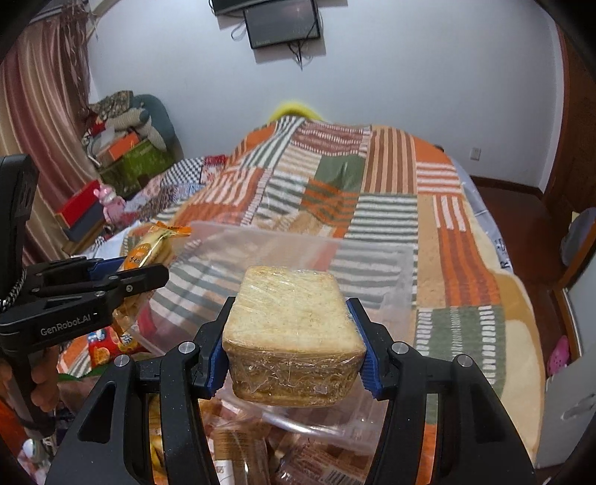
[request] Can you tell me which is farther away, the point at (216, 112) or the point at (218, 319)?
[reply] The point at (216, 112)
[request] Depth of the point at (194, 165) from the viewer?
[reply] 91.4 cm
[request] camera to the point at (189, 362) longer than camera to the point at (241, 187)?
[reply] Nope
